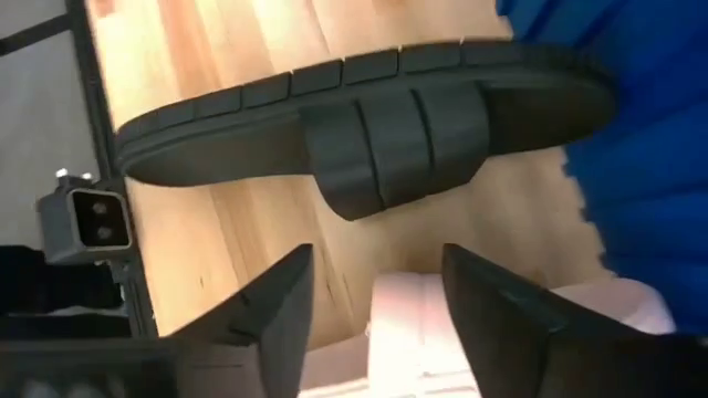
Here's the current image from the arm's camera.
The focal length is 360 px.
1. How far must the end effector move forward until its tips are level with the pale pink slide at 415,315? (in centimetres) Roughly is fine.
3cm
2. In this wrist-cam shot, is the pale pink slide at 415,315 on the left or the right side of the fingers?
right
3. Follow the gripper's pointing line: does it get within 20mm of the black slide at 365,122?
no
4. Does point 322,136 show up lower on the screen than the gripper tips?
no
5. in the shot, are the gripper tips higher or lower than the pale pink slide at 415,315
higher
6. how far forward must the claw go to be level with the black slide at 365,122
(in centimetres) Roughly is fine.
6cm
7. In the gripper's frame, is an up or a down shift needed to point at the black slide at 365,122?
up
